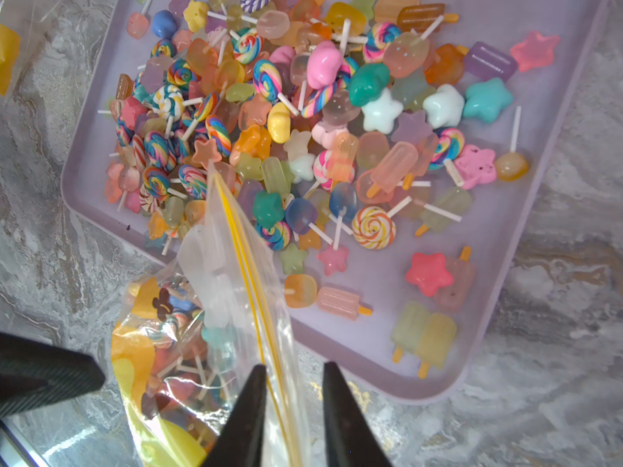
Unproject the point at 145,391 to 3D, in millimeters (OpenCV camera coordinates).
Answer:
(-105, 93, 159)

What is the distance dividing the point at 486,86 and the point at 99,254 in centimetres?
34.0

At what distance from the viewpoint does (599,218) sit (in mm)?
149

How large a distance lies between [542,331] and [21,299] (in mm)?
478

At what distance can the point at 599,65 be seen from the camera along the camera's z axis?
0.154 metres

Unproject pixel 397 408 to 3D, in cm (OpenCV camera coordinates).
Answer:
(5.2, 10.0, 16.7)

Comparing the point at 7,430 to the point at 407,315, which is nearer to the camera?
the point at 407,315

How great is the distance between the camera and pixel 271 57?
0.181 meters

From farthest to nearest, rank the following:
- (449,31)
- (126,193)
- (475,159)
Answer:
1. (126,193)
2. (449,31)
3. (475,159)

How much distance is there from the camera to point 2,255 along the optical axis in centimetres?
29.6

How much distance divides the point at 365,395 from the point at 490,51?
0.209 m

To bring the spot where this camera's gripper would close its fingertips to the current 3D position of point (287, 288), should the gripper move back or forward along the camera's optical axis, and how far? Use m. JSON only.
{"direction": "forward", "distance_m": 0.085}

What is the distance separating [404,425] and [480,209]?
128 millimetres

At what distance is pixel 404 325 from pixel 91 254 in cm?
29.6

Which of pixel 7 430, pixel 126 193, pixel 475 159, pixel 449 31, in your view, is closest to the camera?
pixel 475 159

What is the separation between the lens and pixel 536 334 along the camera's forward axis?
0.499 feet

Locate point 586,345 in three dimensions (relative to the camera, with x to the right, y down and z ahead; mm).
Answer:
(139, 53, 146)

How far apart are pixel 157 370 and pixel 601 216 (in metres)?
0.264

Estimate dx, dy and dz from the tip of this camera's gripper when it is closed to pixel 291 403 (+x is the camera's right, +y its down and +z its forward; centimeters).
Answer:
(-0.1, 1.6, 1.2)

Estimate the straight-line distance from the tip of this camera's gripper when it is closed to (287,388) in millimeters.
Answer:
17

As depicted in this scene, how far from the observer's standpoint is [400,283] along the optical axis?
6.63 inches

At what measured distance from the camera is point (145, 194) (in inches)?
8.42

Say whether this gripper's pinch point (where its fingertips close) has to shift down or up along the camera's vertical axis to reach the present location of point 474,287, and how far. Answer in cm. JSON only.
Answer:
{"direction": "up", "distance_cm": 2.1}

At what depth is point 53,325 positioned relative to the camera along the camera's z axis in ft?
0.854

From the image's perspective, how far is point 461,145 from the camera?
15.1 centimetres

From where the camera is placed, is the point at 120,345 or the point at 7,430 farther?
the point at 7,430

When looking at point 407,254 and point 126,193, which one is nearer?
point 407,254
